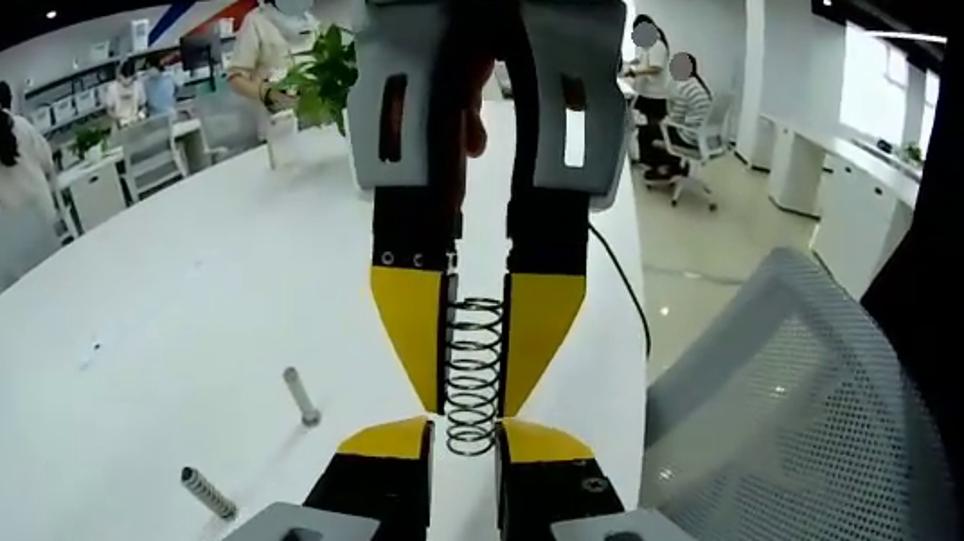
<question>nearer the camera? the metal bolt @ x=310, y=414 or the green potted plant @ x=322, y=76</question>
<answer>The metal bolt.</answer>
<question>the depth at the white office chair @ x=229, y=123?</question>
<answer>Approximately 84.0 inches.</answer>
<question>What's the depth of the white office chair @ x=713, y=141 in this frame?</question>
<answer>Approximately 95.7 inches.</answer>
